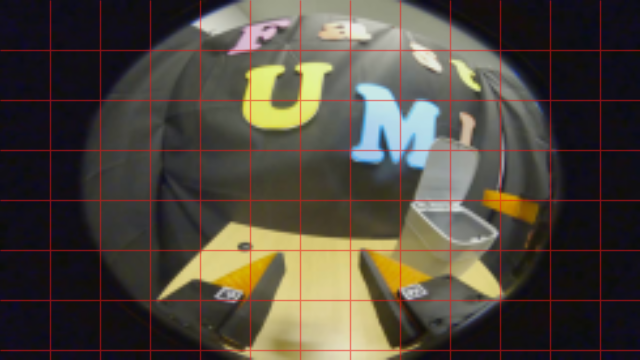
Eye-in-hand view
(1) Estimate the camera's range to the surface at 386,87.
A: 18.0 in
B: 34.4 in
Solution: A
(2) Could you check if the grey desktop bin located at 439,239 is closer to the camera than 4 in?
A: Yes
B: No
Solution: B
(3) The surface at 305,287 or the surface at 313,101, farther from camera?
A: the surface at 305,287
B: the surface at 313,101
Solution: B
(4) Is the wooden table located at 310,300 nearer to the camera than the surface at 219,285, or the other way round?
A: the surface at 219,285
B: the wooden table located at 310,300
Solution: A
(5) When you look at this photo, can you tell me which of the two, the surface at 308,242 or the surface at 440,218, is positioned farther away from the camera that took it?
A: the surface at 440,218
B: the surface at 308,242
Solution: B
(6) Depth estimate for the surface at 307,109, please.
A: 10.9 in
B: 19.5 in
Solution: B
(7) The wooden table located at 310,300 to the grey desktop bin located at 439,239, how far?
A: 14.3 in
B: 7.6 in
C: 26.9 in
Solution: A
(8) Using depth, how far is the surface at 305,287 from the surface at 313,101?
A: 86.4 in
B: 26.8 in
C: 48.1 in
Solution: B
